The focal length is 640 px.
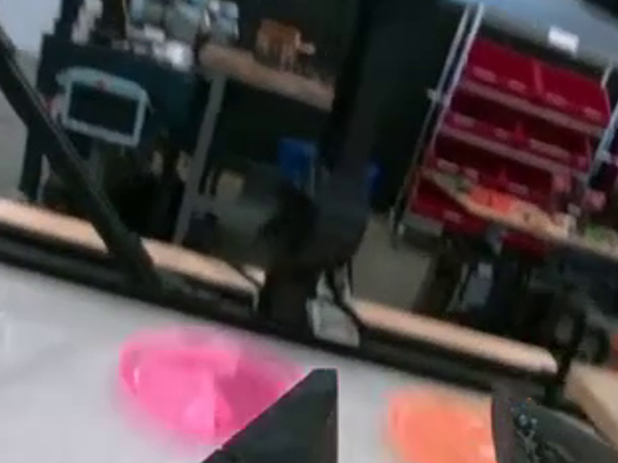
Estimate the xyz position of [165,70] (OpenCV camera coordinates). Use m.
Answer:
(-0.522, -0.587, 2.435)

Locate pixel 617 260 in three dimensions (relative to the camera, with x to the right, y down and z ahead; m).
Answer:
(1.384, 0.129, 2.800)

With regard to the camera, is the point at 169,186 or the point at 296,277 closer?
the point at 296,277

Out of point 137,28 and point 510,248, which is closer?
point 137,28

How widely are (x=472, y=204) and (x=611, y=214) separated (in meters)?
0.92

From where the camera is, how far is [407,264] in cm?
390.3

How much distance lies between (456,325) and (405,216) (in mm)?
1407

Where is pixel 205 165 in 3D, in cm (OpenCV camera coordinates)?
(-42.5, -26.9, 270.8)

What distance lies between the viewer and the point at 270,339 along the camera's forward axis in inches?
24.64

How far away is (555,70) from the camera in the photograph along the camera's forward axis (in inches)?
155.11

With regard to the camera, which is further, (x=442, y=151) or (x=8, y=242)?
(x=442, y=151)

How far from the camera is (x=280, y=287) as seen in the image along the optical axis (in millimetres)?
645

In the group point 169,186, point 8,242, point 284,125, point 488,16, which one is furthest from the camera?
point 488,16

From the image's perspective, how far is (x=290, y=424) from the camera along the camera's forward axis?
0.08m

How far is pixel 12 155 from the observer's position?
3547 millimetres

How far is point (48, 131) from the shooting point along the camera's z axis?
22.86 inches

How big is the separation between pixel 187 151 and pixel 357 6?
7.233 feet

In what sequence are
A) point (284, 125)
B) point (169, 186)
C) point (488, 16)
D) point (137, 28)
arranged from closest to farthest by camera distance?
point (137, 28)
point (169, 186)
point (284, 125)
point (488, 16)

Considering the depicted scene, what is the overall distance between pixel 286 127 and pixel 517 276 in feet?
5.11

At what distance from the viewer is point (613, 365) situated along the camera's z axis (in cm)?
217.5

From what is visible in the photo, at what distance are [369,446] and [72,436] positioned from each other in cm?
22.3

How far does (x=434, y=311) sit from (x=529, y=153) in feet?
5.39

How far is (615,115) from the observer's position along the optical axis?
3983 mm
